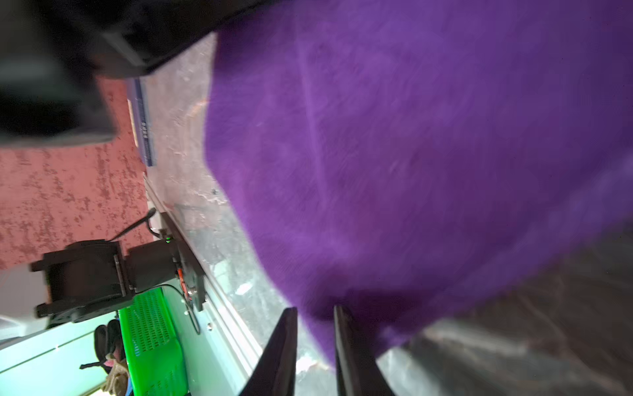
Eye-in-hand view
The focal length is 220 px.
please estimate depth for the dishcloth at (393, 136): 7.0 cm
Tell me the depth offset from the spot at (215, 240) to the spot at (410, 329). -15.6 cm
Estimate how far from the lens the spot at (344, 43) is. 7.3 cm
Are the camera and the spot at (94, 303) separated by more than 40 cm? no
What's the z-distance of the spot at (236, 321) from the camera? 23.7 cm
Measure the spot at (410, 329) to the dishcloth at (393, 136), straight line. 6.9 cm
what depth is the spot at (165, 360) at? 52.9 cm
